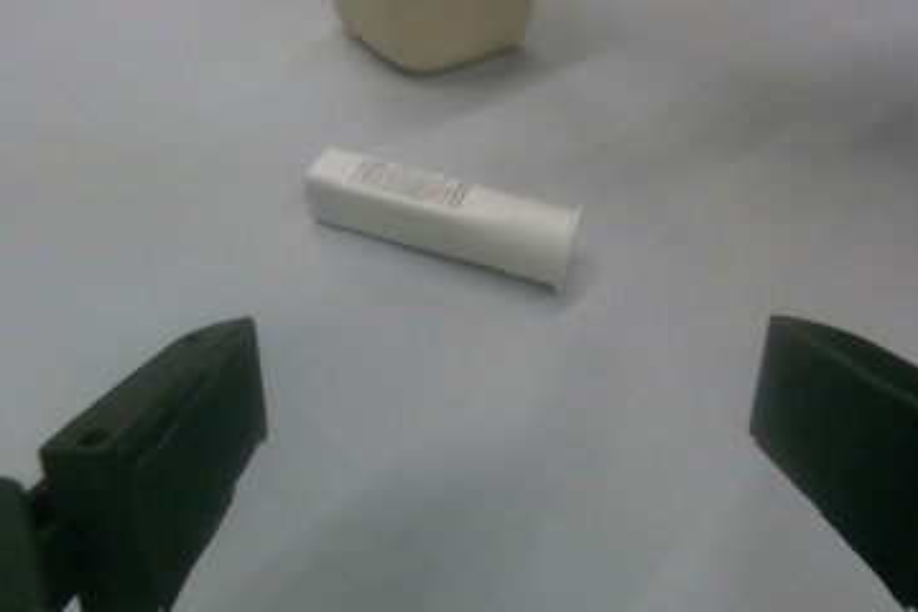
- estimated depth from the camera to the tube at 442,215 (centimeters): 17
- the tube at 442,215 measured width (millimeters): 24
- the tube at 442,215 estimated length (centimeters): 9
